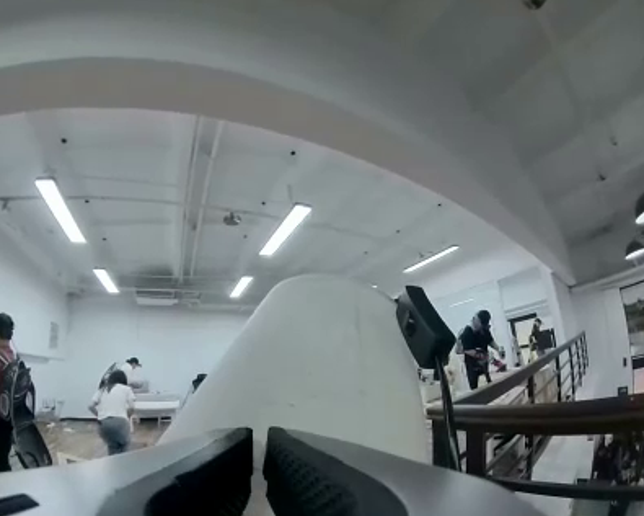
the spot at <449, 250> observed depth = 15 feet
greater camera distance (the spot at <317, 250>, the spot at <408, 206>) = the spot at <317, 250>
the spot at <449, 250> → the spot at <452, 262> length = 5 feet
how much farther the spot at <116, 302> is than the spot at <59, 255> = 5 feet
